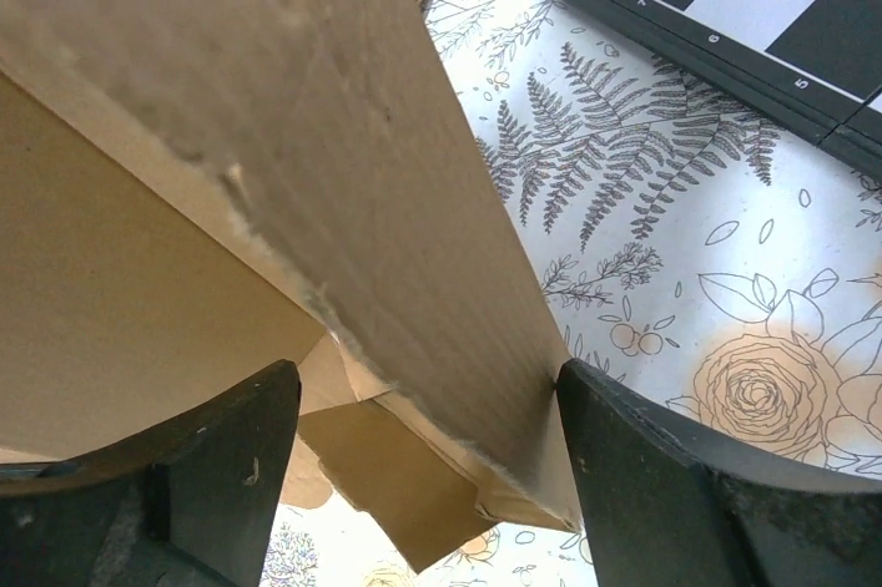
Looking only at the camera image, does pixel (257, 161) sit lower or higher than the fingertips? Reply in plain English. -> In the camera image, pixel (257, 161) appears higher than the fingertips.
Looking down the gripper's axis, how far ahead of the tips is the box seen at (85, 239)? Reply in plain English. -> 1 inch in the pointing direction.
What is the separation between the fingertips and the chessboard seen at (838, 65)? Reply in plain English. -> 6 inches away.
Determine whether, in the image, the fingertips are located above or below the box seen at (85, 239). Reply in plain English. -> In the image, the fingertips are below the box seen at (85, 239).
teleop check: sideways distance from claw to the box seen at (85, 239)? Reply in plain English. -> For the box seen at (85, 239): 4 inches to the left.
